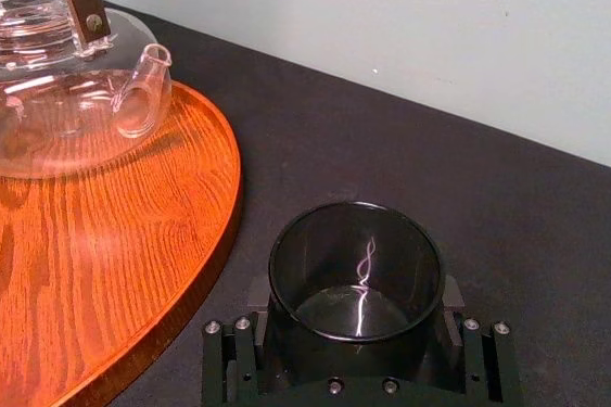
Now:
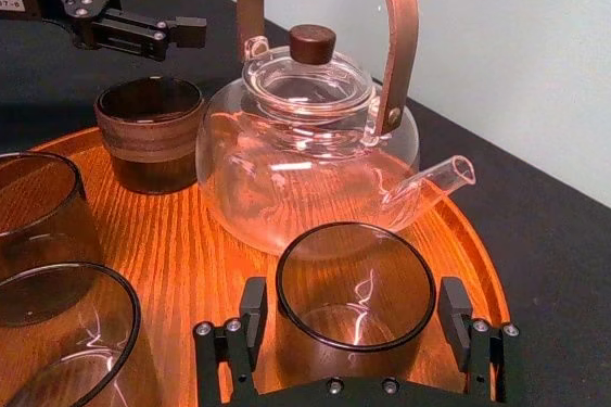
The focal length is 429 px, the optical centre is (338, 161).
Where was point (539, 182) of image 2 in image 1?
[313, 80]
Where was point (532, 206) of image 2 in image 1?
[301, 99]
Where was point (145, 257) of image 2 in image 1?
out of view
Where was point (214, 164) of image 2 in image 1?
out of view
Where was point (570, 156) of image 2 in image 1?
[335, 52]
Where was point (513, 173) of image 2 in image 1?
[292, 77]
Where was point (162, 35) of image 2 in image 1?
out of view
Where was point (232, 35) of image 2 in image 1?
hidden
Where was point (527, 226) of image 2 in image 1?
[292, 113]
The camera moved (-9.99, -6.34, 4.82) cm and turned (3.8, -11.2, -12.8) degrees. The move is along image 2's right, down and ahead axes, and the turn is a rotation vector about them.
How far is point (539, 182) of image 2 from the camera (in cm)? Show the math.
In image 1: (313, 80)
Lens distortion: small
Without the rotation = (313, 80) rotated by (-3.8, 11.2, 12.8) degrees = (412, 114)
Shift in x = 412 - 539 = -127 px
Pixels from centre = 412 - 338 = 74 px
Depth = (focal length * move right - pixels from centre * move ahead) / shift = (429 * (-9.99) - 74 * 4.82) / (-127) = (-4285.71 - 356.68) / (-127) = -4642.39 / (-127) = 36.6 cm
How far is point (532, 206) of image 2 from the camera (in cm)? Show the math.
In image 1: (301, 99)
Lens distortion: small
Without the rotation = (301, 99) rotated by (-3.8, 11.2, 12.8) degrees = (396, 130)
Shift in x = 396 - 532 = -136 px
Pixels from centre = 396 - 338 = 58 px
Depth = (focal length * move right - pixels from centre * move ahead) / shift = (429 * (-9.99) - 58 * 4.82) / (-136) = (-4285.71 - 279.56) / (-136) = -4565.27 / (-136) = 33.6 cm
